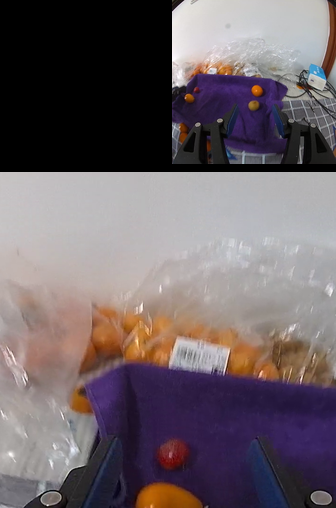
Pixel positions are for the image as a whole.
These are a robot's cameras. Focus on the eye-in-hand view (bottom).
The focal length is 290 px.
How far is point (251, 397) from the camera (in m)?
0.256
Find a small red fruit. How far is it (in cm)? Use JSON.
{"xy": [173, 454], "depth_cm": 19.9}
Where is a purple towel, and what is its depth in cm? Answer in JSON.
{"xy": [238, 418], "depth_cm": 25.4}
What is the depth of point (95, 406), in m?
0.206
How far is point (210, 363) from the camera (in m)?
0.284
